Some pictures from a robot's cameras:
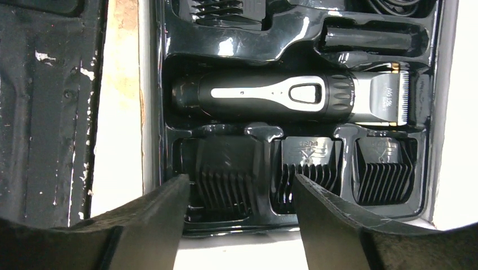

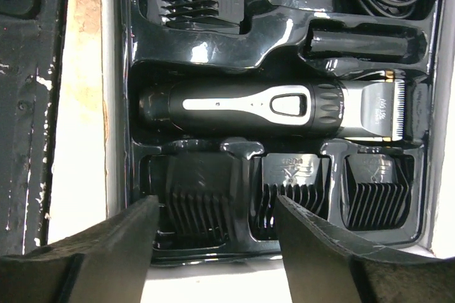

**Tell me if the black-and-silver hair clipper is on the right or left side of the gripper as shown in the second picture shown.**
right

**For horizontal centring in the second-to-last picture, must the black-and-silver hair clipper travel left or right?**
left

